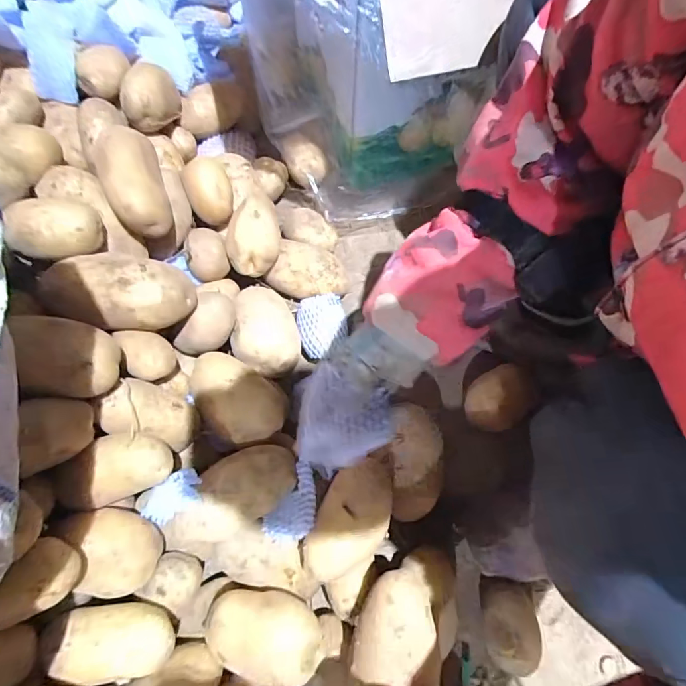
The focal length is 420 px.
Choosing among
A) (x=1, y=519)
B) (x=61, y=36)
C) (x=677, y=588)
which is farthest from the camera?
(x=61, y=36)

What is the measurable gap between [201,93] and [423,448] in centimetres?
62.9

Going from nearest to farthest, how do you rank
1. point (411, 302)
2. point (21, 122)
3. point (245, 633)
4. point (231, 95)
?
point (411, 302) → point (245, 633) → point (21, 122) → point (231, 95)

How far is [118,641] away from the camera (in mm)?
379

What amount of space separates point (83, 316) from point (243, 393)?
190 mm

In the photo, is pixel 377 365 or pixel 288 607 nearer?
pixel 377 365

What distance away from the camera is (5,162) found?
43.8 cm

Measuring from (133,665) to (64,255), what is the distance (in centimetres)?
41.0

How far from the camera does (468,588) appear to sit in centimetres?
50.0

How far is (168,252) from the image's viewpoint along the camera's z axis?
0.552m

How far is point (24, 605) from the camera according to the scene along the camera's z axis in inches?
12.58

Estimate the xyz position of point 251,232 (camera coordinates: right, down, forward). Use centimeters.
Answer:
(-12.1, -14.6, 55.0)

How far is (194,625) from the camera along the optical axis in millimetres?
450

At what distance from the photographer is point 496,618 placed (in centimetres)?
45.8

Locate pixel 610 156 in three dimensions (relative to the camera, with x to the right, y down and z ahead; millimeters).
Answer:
(181, -126, 281)

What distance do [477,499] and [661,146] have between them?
0.438 metres

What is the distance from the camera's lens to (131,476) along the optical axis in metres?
0.387

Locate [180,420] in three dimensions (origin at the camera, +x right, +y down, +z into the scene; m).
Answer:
(-0.176, 0.084, 0.451)

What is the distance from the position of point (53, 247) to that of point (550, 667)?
717 millimetres

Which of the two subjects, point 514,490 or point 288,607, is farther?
point 514,490

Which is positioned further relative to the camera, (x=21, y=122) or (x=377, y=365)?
(x=21, y=122)

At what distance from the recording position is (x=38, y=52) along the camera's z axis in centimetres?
53.9

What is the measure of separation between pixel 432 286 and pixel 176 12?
2.698 ft
